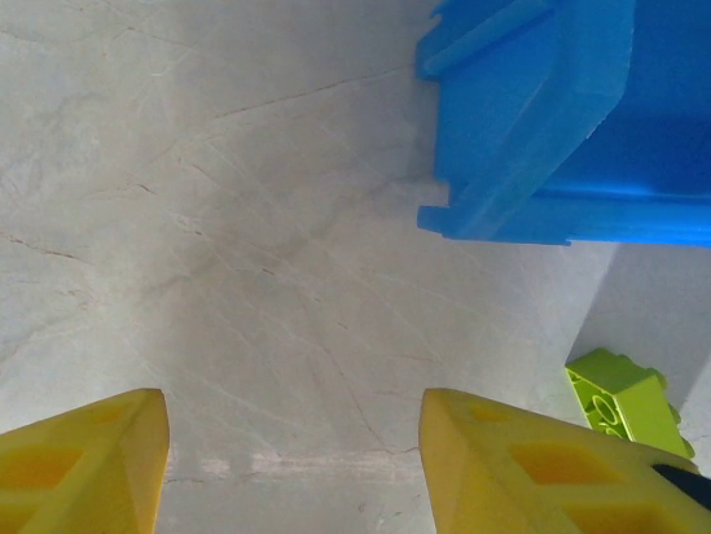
To grab the lime-green brick, do I steer left or right? Right
With 5.9 cm more along my pointing direction, would I still be short of the blue bin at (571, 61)? True or false? False
how far till the fingertips are even with the lime-green brick 7.7 cm
Relative to the gripper's current aim, how far over and up or down is the blue bin? 6.1 cm to the right, 5.6 cm up
